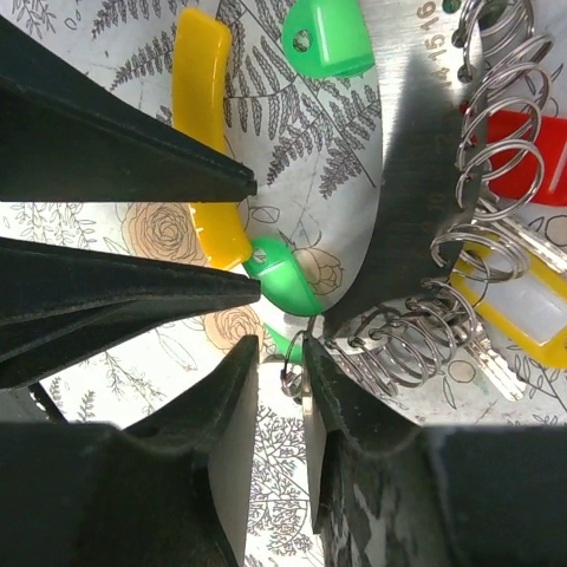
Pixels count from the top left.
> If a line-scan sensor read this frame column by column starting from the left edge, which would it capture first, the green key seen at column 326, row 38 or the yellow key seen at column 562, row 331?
the green key
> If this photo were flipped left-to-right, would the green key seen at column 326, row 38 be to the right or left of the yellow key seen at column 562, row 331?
right
